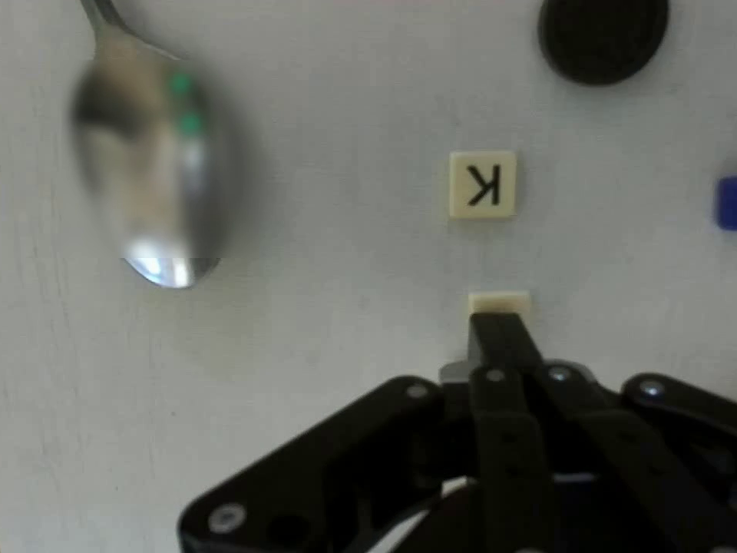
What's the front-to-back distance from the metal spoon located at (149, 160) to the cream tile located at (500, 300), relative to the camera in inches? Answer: The extra depth of the cream tile located at (500, 300) over the metal spoon located at (149, 160) is 1.2 in.
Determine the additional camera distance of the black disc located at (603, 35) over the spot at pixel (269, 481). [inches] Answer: In this image, the black disc located at (603, 35) is behind the spot at pixel (269, 481) by roughly 1.8 in.
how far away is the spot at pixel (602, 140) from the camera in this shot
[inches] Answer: The distance between the lens and the spot at pixel (602, 140) is 6.1 in.
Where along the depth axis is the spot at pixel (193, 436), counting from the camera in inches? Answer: The distance between the camera and the spot at pixel (193, 436) comes out to 7.6 in.
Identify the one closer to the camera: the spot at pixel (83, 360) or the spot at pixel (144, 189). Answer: In the depth comparison of the spot at pixel (83, 360) and the spot at pixel (144, 189), the closer one is the spot at pixel (144, 189).
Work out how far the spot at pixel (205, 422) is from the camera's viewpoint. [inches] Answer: The spot at pixel (205, 422) is at a depth of 7.6 in.
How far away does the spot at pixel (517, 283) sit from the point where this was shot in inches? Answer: Seen from the camera, the spot at pixel (517, 283) lies at a depth of 6.7 in.
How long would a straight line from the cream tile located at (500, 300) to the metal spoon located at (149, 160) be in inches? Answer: The vector from the cream tile located at (500, 300) to the metal spoon located at (149, 160) has a length of 4.1 in.
